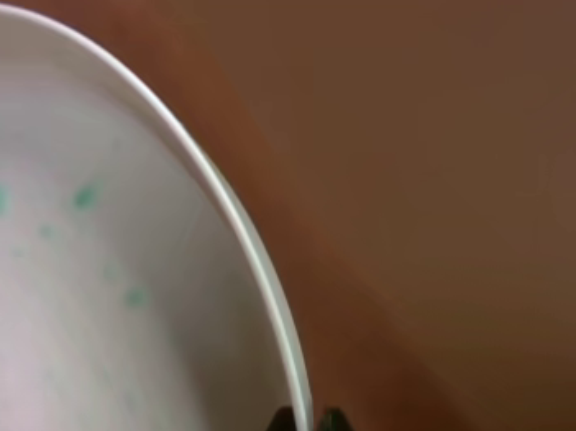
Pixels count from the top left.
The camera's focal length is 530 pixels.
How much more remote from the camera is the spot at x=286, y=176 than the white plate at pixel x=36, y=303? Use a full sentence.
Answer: Seen from the camera, the spot at x=286, y=176 lies further off than the white plate at pixel x=36, y=303 by about 420 millimeters.
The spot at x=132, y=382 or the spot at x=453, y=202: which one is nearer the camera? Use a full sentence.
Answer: Out of the spot at x=132, y=382 and the spot at x=453, y=202, closest to the camera is the spot at x=132, y=382.
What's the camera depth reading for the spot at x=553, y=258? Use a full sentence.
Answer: From where the picture was taken, the spot at x=553, y=258 is about 486 millimeters away.
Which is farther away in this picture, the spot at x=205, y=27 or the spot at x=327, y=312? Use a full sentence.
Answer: In this photo, of the spot at x=205, y=27 and the spot at x=327, y=312, the more distant one is the spot at x=327, y=312.
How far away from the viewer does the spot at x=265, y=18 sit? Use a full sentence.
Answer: The z-distance from the camera to the spot at x=265, y=18 is 443 millimeters.
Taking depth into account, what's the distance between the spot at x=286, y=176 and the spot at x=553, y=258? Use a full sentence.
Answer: From the spot at x=286, y=176 to the spot at x=553, y=258 it is 267 millimeters.
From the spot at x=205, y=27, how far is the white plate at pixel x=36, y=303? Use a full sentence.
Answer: The spot at x=205, y=27 and the white plate at pixel x=36, y=303 are 395 millimeters apart.
